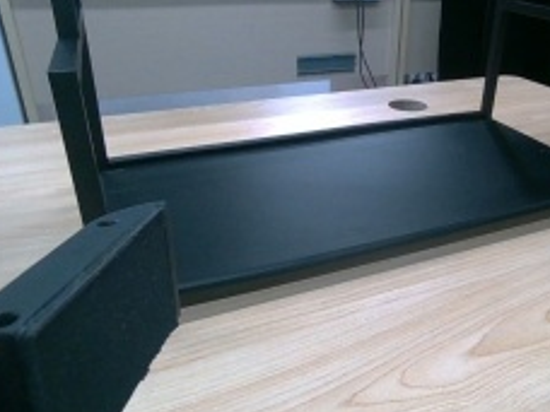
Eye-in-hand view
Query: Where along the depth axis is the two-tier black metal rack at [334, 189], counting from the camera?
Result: Approx. 398 millimeters.
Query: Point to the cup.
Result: Not found.
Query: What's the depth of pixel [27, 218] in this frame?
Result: Approx. 412 millimeters.
